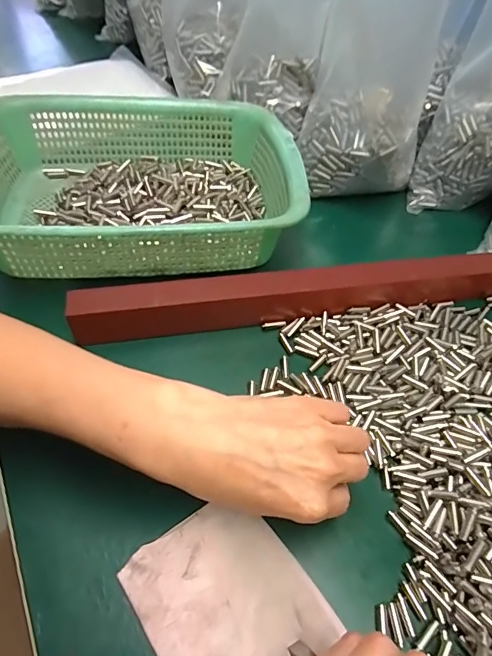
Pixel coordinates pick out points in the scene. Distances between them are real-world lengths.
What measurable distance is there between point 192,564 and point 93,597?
0.056 meters

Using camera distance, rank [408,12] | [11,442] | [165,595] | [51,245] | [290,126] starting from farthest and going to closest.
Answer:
[290,126]
[408,12]
[51,245]
[11,442]
[165,595]

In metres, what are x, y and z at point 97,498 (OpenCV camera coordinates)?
(-0.094, 0.109, 0.275)

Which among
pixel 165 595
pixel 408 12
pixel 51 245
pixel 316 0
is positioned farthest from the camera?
pixel 316 0

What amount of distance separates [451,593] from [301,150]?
42.0cm

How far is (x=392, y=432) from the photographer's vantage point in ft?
1.004

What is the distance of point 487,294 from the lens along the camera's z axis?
0.398m

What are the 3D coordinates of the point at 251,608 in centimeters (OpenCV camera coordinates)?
(0.4, 15.8, 23.7)

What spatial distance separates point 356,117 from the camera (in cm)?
44.3

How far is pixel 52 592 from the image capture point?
0.243m

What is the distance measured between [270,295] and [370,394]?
0.364 ft

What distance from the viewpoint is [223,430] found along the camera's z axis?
0.218 metres

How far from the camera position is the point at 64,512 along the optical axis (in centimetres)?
26.9

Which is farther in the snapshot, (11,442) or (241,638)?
(11,442)

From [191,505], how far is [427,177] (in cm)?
42.2

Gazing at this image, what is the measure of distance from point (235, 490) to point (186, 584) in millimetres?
78

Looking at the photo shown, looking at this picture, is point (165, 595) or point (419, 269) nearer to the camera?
point (165, 595)

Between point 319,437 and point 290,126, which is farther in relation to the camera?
point 290,126

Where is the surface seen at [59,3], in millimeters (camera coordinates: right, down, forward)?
(-338, -590, 816)

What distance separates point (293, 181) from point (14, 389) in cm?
27.9

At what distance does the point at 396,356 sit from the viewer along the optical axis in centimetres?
35.0

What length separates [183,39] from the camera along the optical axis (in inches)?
22.19

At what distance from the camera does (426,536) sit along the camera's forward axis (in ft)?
0.844
